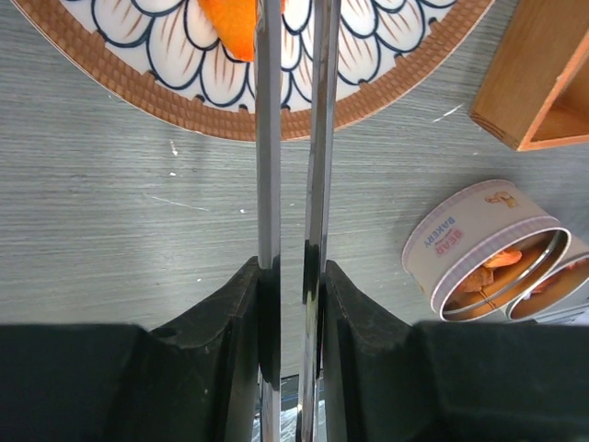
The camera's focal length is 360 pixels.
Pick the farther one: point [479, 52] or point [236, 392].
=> Point [479, 52].
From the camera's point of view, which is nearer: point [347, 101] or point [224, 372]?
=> Point [224, 372].
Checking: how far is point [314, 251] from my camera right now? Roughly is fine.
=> 12 centimetres.
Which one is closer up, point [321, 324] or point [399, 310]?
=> Point [321, 324].
